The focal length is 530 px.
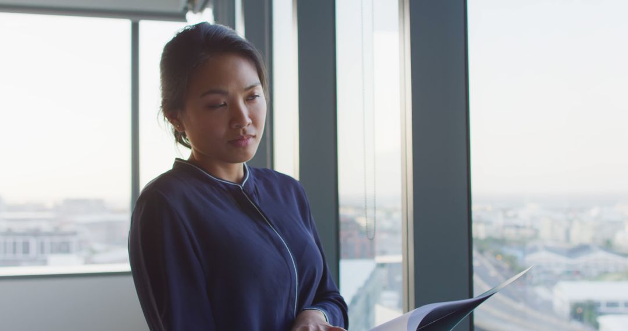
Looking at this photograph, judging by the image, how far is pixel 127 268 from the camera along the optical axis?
423cm

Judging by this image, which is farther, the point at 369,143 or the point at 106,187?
the point at 106,187

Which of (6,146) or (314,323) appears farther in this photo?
(6,146)

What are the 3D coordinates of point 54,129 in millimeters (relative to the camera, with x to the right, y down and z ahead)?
(-2011, -277, 4125)

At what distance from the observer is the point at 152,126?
4301 millimetres

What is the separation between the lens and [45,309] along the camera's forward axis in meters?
3.99

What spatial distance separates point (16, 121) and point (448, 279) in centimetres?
398

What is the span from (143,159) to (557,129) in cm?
389

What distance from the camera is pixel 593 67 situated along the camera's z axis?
75cm

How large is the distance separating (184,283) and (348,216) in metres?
0.99

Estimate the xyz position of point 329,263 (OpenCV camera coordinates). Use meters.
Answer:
(0.05, 0.33, 1.79)

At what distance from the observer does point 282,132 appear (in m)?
2.29

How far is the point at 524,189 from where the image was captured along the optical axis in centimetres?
88

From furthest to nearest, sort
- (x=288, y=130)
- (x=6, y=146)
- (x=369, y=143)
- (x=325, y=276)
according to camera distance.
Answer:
(x=6, y=146) → (x=288, y=130) → (x=369, y=143) → (x=325, y=276)

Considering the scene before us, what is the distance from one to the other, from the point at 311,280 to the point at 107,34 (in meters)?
3.90

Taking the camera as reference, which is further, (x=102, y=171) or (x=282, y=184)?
(x=102, y=171)

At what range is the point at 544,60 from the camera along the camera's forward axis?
84 cm

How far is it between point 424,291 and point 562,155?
387mm

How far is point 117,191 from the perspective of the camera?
14.0 feet

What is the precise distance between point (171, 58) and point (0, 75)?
12.6 feet

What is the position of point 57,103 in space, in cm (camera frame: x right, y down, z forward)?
(-198, -48, 411)

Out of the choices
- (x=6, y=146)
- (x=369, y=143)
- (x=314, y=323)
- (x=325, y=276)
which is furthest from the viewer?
(x=6, y=146)

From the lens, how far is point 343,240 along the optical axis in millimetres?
1738
